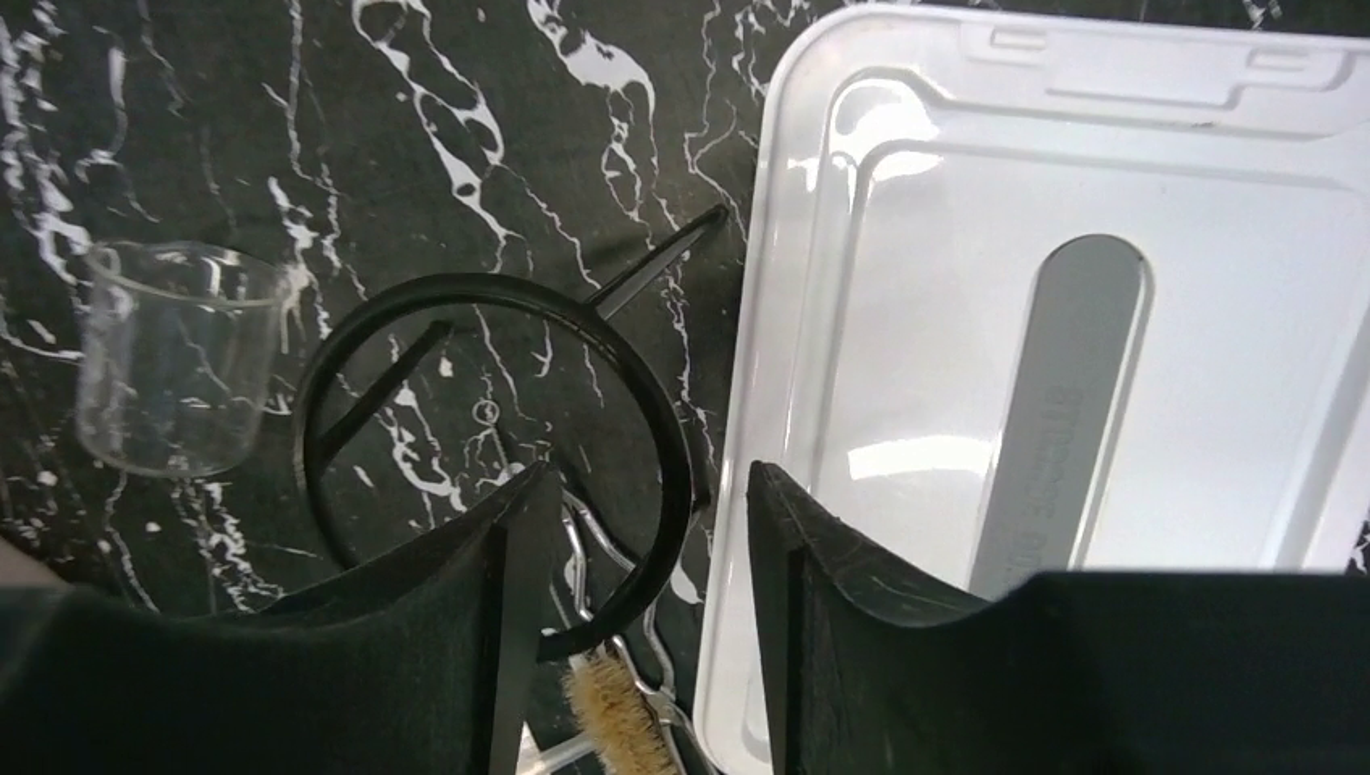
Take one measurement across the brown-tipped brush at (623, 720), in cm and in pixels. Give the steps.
Physical size ~ 2.7 cm
Endpoints: (590, 738), (647, 708)
Size in the image = sqrt((647 - 590)**2 + (738 - 708)**2) = 64 px
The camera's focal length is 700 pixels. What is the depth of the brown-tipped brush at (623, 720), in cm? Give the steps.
Distance = focal length * physical size / size in the image = 700 * 2.7 / 64 = 29.5 cm
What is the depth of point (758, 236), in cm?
23.4
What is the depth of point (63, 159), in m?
0.258
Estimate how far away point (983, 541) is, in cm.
24.4
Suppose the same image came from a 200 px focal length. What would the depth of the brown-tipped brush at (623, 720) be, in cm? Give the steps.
Distance = focal length * physical size / size in the image = 200 * 2.7 / 64 = 8.4 cm
